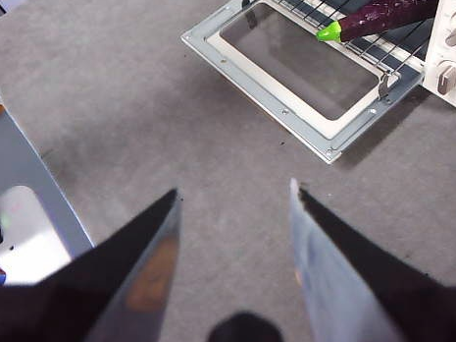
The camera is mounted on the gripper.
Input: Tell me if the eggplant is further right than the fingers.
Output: yep
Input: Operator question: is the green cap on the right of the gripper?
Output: yep
